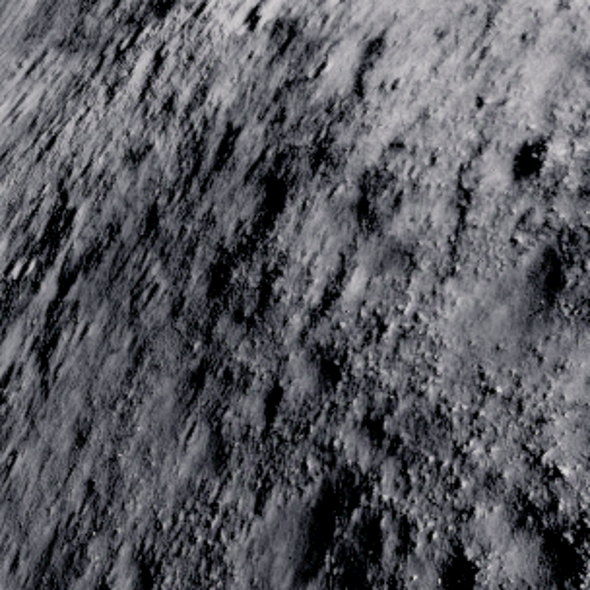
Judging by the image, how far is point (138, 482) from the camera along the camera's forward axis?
10046mm

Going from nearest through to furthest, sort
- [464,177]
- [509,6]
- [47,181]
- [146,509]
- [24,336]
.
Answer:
[146,509], [464,177], [509,6], [24,336], [47,181]

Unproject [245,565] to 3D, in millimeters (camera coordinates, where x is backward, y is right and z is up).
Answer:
(-7702, -656, -3599)

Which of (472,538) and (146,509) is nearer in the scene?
(472,538)

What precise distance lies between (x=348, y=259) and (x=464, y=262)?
84.4 inches

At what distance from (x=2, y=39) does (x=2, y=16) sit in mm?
11233

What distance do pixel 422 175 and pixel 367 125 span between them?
2.51 meters

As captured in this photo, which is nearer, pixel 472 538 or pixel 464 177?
pixel 472 538

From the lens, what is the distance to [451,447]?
711 cm

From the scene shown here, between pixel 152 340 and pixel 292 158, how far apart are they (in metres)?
4.82

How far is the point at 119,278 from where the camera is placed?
15034 millimetres

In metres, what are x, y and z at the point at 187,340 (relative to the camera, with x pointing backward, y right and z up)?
(-11.76, -2.05, -0.93)

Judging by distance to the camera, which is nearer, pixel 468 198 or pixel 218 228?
pixel 468 198

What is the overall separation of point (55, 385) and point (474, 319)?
972 cm

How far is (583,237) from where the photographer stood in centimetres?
813

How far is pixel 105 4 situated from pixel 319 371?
114 ft

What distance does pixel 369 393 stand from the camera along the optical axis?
835 cm

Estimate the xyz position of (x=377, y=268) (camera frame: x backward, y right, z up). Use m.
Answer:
(-9.94, 1.27, 0.32)

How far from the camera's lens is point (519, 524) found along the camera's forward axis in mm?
6080

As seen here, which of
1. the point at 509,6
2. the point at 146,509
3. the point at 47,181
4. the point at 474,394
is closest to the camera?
the point at 474,394

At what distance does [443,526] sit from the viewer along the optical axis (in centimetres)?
652

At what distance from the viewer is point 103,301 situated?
48.6 ft

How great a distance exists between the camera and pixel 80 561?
380 inches
